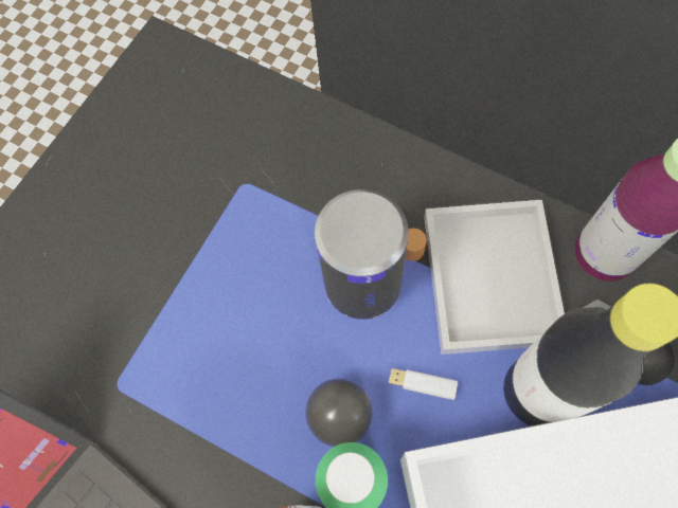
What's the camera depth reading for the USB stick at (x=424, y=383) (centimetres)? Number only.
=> 54.0
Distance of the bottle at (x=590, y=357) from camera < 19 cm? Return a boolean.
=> False
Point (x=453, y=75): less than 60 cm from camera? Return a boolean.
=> False
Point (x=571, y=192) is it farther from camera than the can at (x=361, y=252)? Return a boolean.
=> True
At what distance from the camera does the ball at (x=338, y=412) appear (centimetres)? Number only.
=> 49.3
